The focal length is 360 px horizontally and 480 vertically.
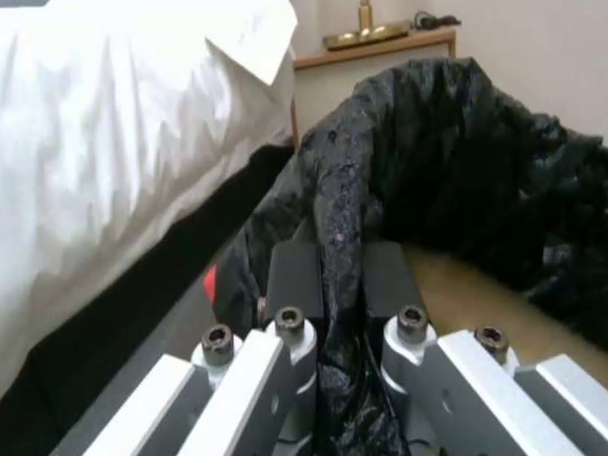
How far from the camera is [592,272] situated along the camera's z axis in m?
0.204

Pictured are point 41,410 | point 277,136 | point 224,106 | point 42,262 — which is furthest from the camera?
point 277,136

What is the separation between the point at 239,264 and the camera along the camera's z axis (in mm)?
161

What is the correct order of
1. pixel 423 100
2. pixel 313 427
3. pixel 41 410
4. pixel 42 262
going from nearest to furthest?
1. pixel 313 427
2. pixel 423 100
3. pixel 42 262
4. pixel 41 410

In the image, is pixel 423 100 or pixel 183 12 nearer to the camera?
pixel 423 100

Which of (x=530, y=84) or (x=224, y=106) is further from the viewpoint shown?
(x=530, y=84)

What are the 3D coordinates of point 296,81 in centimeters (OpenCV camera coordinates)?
(-2.0, -27.4, 90.1)

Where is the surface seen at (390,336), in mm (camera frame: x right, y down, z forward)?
(23, 22, 97)

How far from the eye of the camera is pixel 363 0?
924 millimetres

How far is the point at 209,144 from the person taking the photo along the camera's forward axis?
604 millimetres

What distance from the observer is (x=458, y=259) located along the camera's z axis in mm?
205

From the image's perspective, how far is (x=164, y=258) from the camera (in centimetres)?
56.9

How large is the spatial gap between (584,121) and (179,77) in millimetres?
1097

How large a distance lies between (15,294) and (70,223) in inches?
2.83

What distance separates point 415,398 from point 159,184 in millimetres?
459

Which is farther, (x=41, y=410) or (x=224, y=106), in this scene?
(x=224, y=106)

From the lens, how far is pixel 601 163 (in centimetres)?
19.5

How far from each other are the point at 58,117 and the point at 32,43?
67 millimetres

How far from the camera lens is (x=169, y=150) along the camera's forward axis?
50.7 cm

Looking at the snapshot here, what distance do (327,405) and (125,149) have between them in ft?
1.386

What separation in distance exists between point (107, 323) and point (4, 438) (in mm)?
141

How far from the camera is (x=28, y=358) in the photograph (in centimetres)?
35.9

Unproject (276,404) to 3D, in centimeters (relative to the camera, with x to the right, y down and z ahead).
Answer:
(-0.7, 3.1, 8.3)
